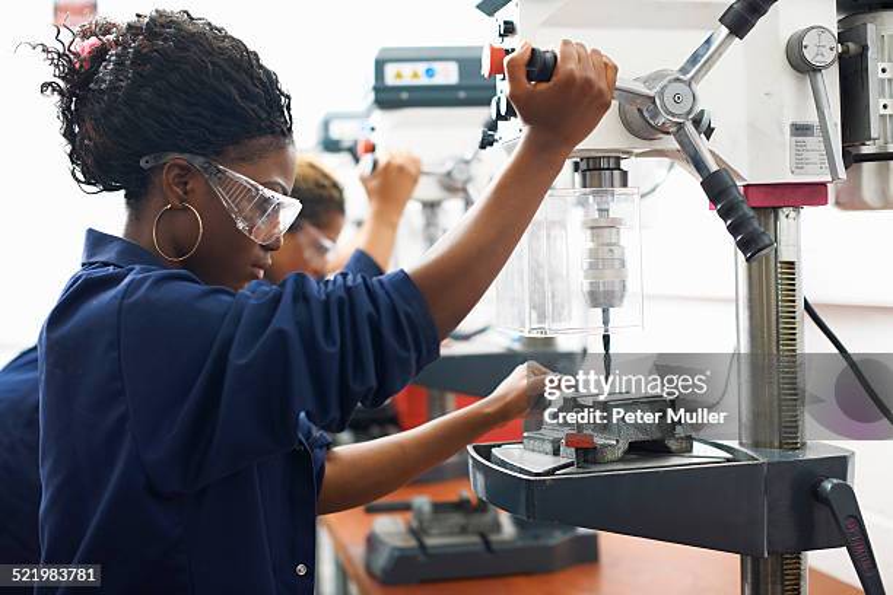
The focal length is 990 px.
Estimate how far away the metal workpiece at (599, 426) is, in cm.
97.8
